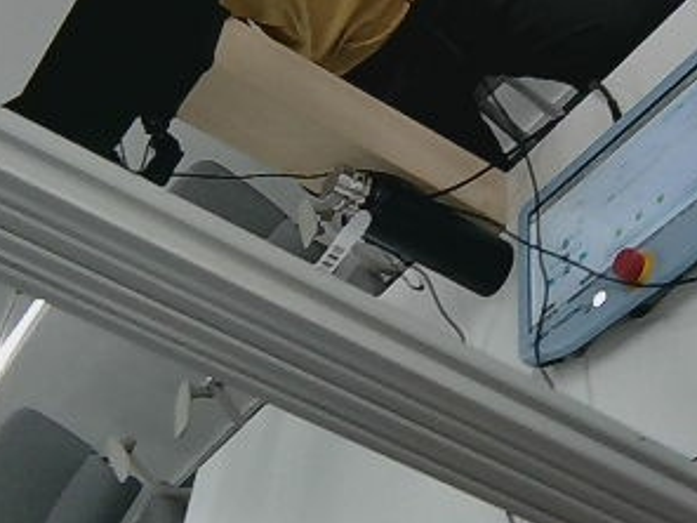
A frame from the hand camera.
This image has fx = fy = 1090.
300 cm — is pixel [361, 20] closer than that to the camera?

yes

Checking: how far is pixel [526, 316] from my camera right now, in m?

1.085 m

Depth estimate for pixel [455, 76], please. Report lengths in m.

1.587 m

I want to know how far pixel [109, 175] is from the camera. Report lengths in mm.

430 mm

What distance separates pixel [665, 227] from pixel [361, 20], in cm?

76.8 cm

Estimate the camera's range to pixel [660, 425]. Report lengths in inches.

34.9 in

